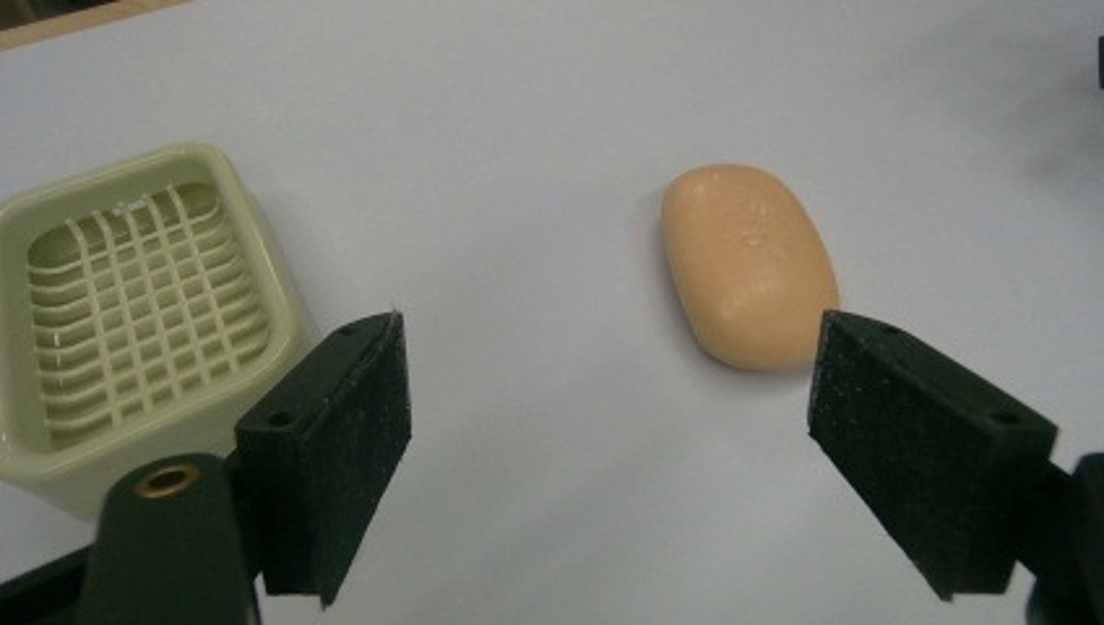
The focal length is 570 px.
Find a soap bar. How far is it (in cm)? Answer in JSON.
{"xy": [748, 264], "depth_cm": 19.4}
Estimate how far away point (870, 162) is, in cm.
26.1
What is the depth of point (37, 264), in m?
0.20
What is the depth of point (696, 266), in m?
0.20
